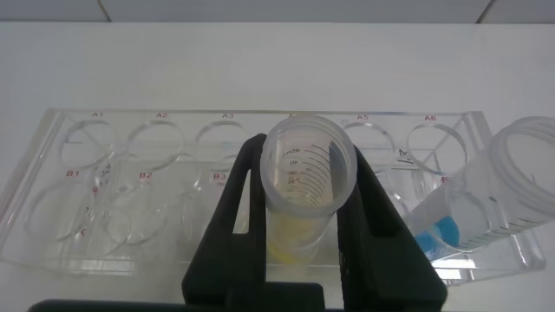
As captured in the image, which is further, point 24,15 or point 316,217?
point 24,15

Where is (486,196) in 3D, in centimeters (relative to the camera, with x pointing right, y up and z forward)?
(7.4, -1.3, 9.7)

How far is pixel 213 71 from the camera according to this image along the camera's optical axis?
27.2 centimetres

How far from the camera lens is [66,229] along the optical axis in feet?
0.649

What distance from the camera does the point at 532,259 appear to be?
0.595ft

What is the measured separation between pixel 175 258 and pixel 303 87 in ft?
0.582

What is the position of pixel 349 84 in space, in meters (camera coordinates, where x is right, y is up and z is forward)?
(0.069, 0.069, 0.261)

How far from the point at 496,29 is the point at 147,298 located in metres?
0.406

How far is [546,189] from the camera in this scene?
0.085m

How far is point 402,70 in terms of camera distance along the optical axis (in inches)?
10.57

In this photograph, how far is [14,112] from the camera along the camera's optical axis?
25.0cm

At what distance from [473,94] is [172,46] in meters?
0.295

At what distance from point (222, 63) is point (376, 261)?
0.251m

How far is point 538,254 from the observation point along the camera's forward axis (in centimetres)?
18.2

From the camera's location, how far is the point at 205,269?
0.224ft

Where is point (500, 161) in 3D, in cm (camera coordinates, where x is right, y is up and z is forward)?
(7.1, -0.1, 8.8)

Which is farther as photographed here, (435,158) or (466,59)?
(466,59)

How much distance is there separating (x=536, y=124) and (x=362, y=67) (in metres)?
0.196

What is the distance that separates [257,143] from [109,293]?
148 millimetres

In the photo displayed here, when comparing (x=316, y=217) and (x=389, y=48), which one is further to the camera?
(x=389, y=48)

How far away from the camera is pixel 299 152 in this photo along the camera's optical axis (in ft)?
0.357

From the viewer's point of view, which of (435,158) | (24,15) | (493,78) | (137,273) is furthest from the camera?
(24,15)

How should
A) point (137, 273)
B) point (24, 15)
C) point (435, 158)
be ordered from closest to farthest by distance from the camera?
point (137, 273)
point (435, 158)
point (24, 15)
